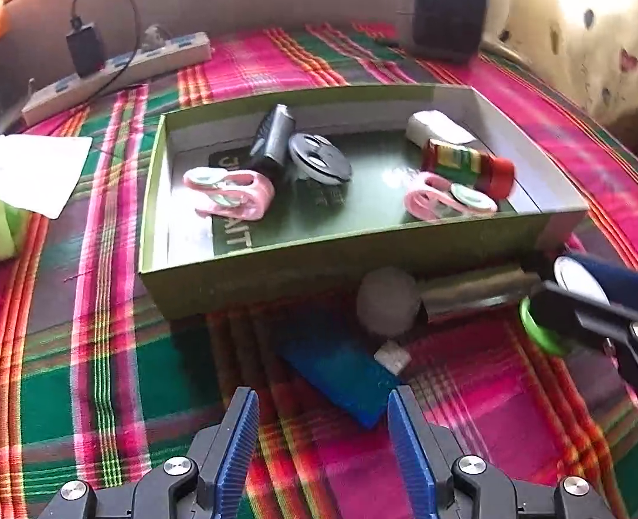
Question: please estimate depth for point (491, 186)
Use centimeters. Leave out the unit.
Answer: 19.9

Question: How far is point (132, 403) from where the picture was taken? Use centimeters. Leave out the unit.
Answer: 13.4

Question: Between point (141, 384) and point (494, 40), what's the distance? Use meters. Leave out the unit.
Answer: 0.689

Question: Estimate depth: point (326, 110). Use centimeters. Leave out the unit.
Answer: 25.0

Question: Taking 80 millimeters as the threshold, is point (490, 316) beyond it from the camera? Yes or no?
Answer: Yes.

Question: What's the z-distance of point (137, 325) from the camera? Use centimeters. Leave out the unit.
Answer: 15.9

